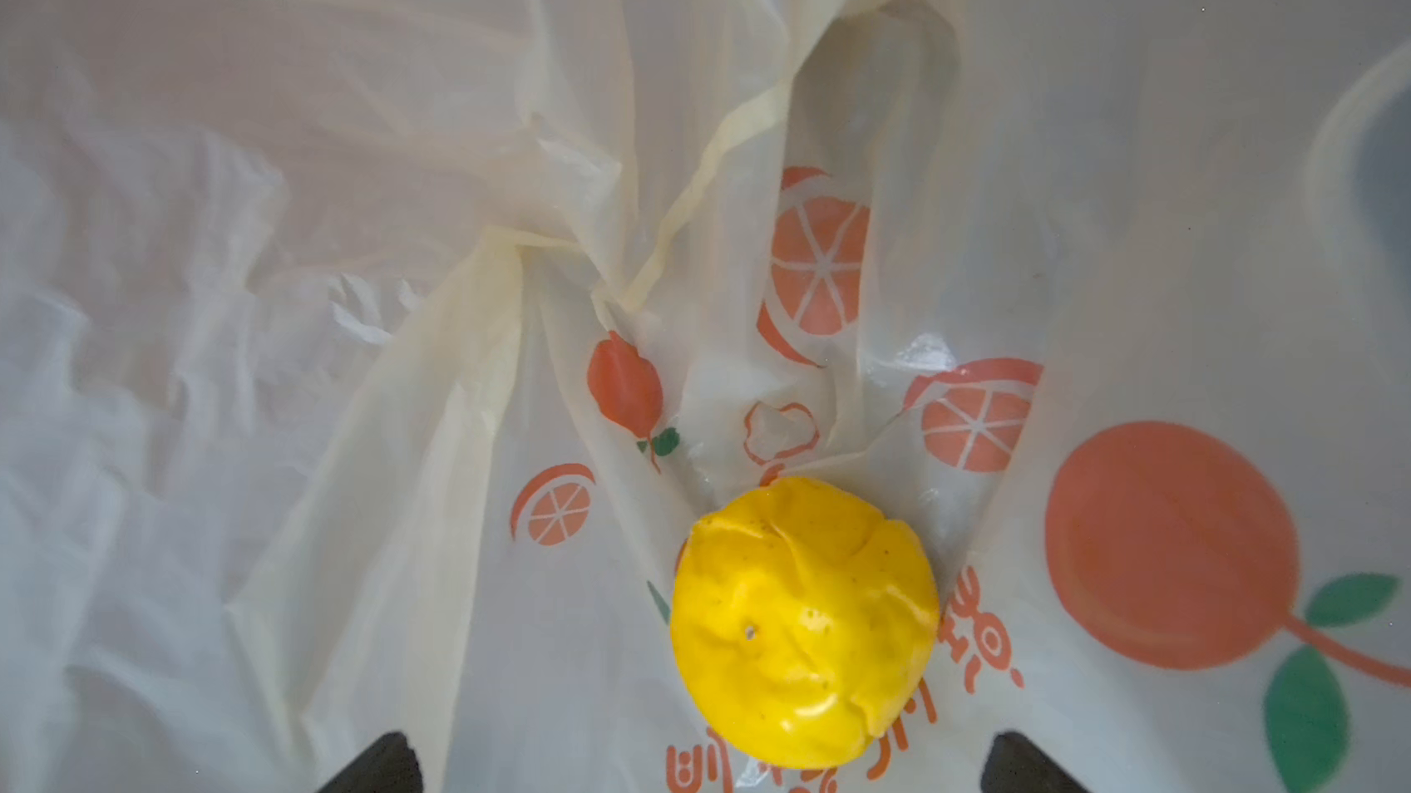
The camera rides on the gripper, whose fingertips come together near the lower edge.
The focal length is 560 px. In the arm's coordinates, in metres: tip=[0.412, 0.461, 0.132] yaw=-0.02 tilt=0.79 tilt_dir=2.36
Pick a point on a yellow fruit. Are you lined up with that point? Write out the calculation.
Yellow fruit: pixel (806, 591)
Spot straight below the gripper: (819, 677)
Error right in the image ≈ -0.004 m
Error up in the image ≈ 0.018 m
Image right, in the arm's axes = (cos(yaw), sin(yaw)) = (cos(-0.02), sin(-0.02)) = (1.000, -0.020)
Image up, in the arm's axes = (-sin(yaw), cos(yaw)) = (0.020, 1.000)
Move = error right × image right + error up × image up = -0.004 × (1.000, -0.020) + 0.018 × (0.020, 1.000) = (-0.004, 0.018) m
Goal = tip + move = (0.412, 0.461) + (-0.004, 0.018) = (0.408, 0.479) m
Length of the move = √((-0.004)² + 0.018²) = 0.018 m
Lined up (within 0.02 m)? 0.018 < 0.02, so yes
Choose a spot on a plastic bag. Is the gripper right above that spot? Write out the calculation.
Plastic bag: pixel (1095, 214)
Spot straight below the gripper: (819, 677)
Error right in the image ≈ 0.057 m
Error up in the image ≈ 0.112 m
Image right, in the arm's axes = (cos(yaw), sin(yaw)) = (cos(-0.02), sin(-0.02)) = (1.000, -0.020)
Image up, in the arm's axes = (-sin(yaw), cos(yaw)) = (0.020, 1.000)
Move = error right × image right + error up × image up = 0.057 × (1.000, -0.020) + 0.112 × (0.020, 1.000) = (0.059, 0.111) m
Goal = tip + move = (0.412, 0.461) + (0.059, 0.111) = (0.471, 0.572) m
Length of the move = √(0.059² + 0.111²) = 0.126 m
Lined up (within 0.02 m)? 0.126 ≥ 0.02, so no
